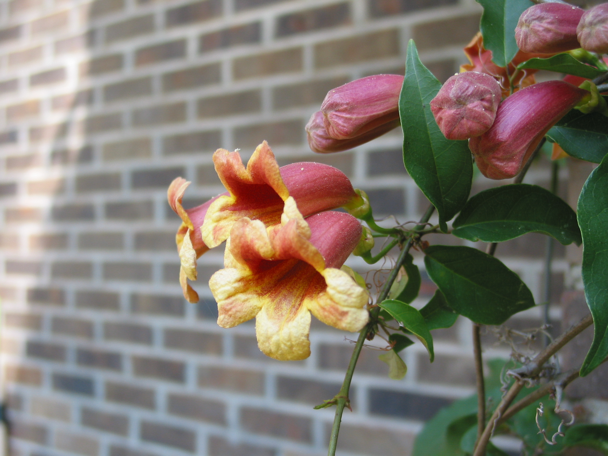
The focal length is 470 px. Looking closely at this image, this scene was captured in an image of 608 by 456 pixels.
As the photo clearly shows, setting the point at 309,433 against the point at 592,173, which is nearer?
the point at 592,173

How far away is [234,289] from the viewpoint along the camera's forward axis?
279 mm

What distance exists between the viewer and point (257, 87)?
1.03m

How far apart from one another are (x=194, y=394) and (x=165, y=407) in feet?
0.32

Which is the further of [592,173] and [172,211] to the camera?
[172,211]

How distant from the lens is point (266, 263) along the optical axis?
0.97 feet

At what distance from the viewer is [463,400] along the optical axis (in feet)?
2.17

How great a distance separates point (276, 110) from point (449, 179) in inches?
29.2

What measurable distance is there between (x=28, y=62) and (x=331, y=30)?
0.93 metres

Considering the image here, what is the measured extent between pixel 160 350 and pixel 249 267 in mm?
977

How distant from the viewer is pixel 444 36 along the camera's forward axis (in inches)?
32.4

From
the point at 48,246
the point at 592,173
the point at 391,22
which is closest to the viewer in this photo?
the point at 592,173

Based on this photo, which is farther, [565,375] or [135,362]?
[135,362]

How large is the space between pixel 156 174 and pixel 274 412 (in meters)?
0.62

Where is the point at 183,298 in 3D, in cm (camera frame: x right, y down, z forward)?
(-28, 16, 111)

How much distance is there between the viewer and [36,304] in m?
1.35

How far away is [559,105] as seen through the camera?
0.96ft

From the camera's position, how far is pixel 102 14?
4.04 feet

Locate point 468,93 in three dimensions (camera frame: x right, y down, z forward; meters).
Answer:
(0.09, -0.08, 0.27)

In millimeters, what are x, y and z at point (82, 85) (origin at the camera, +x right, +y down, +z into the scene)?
(-593, -380, 1268)

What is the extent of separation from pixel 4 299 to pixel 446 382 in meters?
1.28

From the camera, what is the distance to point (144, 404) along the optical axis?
3.88 ft

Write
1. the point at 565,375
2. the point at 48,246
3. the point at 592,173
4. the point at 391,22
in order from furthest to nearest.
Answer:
the point at 48,246, the point at 391,22, the point at 565,375, the point at 592,173
